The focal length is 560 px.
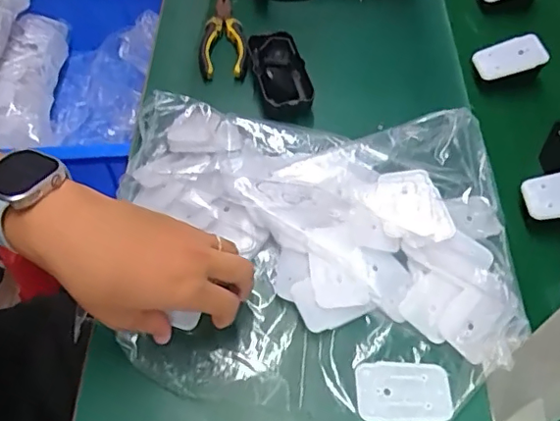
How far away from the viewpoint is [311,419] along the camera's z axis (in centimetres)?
40.4

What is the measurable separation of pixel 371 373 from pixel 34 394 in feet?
0.954

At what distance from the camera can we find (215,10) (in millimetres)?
661

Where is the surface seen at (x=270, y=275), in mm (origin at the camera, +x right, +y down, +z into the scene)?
(-8, 55, 474)

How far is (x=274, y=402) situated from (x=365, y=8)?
505 millimetres

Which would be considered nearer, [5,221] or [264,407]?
[5,221]

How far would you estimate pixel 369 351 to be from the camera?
0.436m

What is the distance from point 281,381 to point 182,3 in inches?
19.41

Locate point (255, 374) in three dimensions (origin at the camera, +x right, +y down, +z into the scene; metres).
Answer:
(-0.019, 0.125, 0.424)

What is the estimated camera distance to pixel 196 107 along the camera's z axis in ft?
1.774

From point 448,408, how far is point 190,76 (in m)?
0.419

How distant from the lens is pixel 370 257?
1.520 ft

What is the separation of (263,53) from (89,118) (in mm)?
418

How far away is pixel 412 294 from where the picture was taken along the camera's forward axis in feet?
1.499

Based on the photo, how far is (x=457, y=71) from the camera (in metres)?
0.649

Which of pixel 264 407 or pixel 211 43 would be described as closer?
pixel 264 407

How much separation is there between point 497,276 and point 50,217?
1.123 ft

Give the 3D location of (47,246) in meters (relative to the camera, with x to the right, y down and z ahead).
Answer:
(-0.144, 0.022, 0.341)

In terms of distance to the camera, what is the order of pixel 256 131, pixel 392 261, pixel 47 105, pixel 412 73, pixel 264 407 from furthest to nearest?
pixel 47 105, pixel 412 73, pixel 256 131, pixel 392 261, pixel 264 407

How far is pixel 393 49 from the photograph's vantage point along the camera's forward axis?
695 millimetres

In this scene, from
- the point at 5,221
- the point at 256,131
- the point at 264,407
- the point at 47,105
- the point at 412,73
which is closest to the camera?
the point at 5,221

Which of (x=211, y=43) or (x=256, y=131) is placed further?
(x=211, y=43)

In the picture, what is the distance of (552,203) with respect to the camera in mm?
498
